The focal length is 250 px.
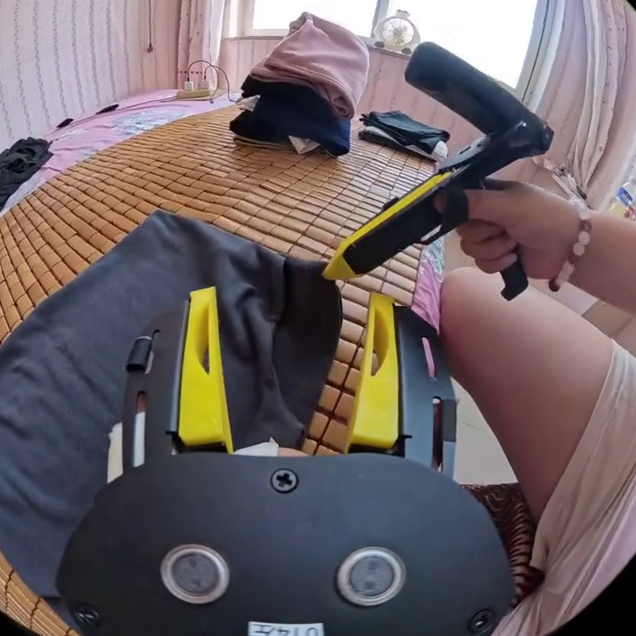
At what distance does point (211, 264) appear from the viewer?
0.23m

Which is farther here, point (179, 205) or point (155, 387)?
point (179, 205)

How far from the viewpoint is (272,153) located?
0.42m

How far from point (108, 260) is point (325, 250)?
25.2cm

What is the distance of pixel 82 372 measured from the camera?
0.14 metres

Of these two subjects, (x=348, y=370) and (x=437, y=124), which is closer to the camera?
(x=348, y=370)

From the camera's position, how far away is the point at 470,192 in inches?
4.80

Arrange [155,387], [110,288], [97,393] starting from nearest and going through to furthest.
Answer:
[155,387] < [97,393] < [110,288]

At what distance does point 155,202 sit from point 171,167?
124 millimetres

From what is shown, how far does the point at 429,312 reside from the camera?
0.27 m

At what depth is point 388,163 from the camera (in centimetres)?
48.0

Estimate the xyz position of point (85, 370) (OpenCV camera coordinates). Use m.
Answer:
(-0.188, 0.051, 0.146)

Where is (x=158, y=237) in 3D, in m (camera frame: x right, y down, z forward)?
(-0.182, -0.088, 0.235)

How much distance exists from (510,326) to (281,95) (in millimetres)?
529

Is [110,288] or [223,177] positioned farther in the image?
[223,177]

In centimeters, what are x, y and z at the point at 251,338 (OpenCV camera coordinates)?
(-5.4, 1.7, 19.5)

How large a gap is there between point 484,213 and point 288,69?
44.2cm

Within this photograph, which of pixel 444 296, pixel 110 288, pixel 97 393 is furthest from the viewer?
pixel 444 296

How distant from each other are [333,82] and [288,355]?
0.47 m

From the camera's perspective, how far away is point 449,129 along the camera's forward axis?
103.8 cm

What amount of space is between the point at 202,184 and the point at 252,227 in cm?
14.6

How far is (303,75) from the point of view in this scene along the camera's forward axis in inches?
11.93

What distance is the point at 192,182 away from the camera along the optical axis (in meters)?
0.32
